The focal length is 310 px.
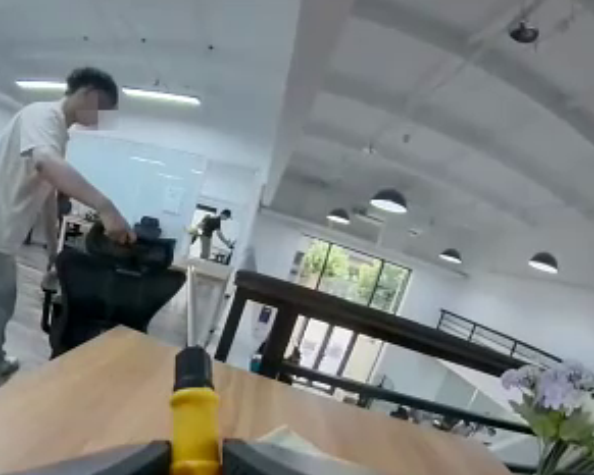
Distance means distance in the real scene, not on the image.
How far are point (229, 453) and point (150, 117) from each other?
616.1 centimetres

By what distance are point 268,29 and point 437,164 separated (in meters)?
3.745

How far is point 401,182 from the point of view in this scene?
6845 mm

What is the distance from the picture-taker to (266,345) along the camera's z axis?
904 mm

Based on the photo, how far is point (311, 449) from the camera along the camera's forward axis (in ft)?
1.356

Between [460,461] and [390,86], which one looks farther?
[390,86]

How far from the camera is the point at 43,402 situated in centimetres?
33.6

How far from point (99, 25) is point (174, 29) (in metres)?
1.166

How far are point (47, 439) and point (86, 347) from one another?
0.332 metres

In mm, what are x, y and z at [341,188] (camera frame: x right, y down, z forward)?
(933, -1006, 6667)

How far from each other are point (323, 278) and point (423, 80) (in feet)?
12.610

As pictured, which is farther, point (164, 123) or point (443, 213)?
point (443, 213)

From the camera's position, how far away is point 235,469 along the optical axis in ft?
0.272

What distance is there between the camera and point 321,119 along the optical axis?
5.415m

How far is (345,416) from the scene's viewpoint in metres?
0.740

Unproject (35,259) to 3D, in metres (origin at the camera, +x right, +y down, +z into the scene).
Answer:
(-3.755, 0.204, 3.443)

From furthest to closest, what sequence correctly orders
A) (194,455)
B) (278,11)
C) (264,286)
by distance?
(278,11) → (264,286) → (194,455)

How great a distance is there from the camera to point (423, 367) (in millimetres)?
5994

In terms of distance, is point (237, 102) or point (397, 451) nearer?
point (397, 451)

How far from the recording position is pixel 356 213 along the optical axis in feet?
22.272

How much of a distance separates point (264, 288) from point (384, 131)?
5.048m

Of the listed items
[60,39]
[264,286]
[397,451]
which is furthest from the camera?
[60,39]

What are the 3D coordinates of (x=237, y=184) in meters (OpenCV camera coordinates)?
(-1.034, -0.978, 5.593)
